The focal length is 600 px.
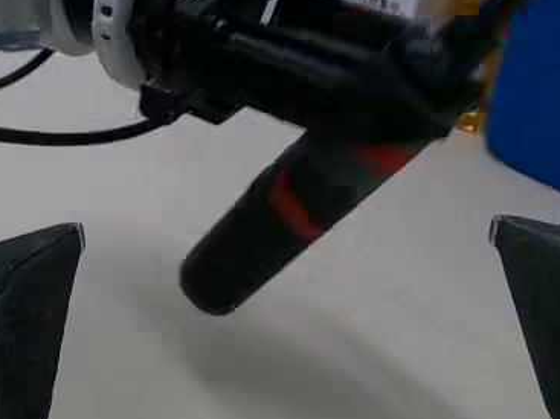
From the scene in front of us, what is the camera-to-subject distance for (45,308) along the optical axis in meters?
0.08

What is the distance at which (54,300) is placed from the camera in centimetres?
8.6

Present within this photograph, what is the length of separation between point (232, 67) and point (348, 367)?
0.20 metres

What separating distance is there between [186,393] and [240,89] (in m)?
0.17

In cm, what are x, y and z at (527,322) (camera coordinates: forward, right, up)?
(9.7, 3.8, -1.7)

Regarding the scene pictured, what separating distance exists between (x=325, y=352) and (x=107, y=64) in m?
0.20

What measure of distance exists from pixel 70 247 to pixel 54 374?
0.065ft

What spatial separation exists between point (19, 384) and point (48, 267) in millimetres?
17

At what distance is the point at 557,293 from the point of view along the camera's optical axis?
0.288 feet

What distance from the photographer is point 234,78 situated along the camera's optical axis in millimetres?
198

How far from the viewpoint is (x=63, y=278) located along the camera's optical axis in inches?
3.57

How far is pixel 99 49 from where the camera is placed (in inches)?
8.56

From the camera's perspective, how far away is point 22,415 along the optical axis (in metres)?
0.07

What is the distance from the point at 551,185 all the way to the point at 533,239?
1.701 feet

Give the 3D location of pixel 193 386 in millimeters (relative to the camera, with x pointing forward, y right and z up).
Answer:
(309, -45, -91)

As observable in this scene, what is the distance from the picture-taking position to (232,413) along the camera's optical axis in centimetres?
29.9

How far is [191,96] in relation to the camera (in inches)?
8.47

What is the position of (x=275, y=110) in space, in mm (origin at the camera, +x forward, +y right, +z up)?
(196, -2, 33)
